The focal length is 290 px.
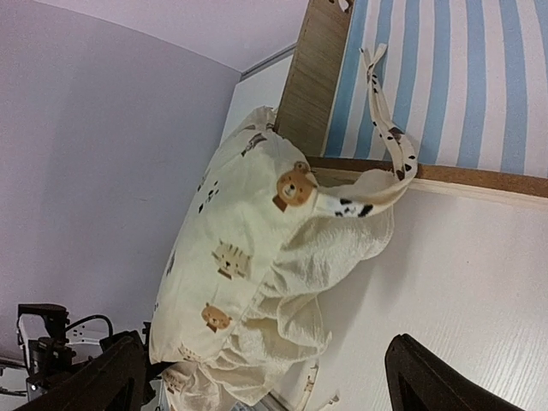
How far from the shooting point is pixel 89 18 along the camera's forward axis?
63.0 cm

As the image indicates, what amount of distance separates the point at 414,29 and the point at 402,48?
0.03 m

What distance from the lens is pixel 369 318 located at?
1.134ft

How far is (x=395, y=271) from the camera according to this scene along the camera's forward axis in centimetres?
33.0

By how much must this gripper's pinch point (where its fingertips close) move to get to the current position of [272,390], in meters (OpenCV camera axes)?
(0.009, 0.279, 0.364)

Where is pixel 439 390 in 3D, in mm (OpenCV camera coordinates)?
(47, 51, 60)

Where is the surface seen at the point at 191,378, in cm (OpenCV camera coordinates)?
(-9.5, 21.3, 31.1)

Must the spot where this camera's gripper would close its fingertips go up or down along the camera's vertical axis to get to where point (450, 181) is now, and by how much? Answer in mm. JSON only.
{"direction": "up", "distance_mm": 69}

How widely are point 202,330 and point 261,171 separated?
160 mm

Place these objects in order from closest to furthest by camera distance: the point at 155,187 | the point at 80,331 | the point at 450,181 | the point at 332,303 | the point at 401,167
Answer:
the point at 450,181 → the point at 401,167 → the point at 332,303 → the point at 80,331 → the point at 155,187

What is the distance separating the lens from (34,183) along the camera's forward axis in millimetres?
623

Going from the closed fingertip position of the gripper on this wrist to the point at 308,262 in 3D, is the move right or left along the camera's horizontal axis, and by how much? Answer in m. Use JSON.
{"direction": "right", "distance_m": 0.031}

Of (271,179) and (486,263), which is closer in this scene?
(271,179)

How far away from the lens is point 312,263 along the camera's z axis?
0.719ft

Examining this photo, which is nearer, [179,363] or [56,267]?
[179,363]

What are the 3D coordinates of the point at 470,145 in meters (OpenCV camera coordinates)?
(0.165, -0.050, 0.198)

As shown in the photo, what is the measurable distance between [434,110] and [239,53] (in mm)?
708

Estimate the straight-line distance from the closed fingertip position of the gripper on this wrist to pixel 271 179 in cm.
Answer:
13.7

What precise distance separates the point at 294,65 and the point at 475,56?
0.698 ft

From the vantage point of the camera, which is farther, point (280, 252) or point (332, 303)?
point (332, 303)

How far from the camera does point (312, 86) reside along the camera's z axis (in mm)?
351

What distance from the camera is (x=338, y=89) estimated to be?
32.7 cm

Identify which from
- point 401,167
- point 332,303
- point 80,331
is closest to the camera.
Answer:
point 401,167

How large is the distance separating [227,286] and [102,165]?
672 mm

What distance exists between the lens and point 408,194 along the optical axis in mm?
336

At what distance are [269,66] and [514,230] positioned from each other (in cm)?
69.4

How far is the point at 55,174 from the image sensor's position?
0.65 metres
